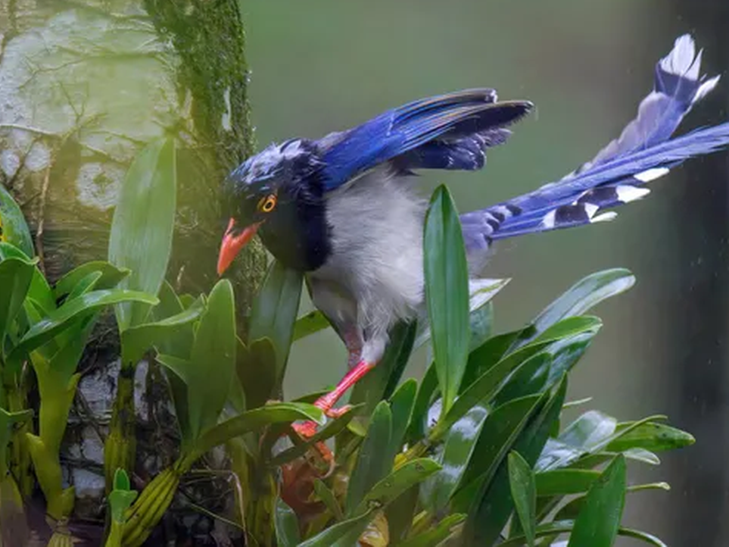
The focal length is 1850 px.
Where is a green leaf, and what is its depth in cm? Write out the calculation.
Location: (447, 293)
Edges: (440, 188), (450, 409)
Size in the image = √((450 − 440)² + (409 − 188)²) = 221 px
Actual size ≈ 14.0 cm
Depth = focal length × actual size / size in the image = 1850 × 14.0 / 221 = 117.2 cm
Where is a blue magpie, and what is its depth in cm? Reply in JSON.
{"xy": [455, 132], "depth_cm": 132.6}
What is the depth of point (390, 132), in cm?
132.3
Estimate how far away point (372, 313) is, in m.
1.342
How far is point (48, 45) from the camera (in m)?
1.247
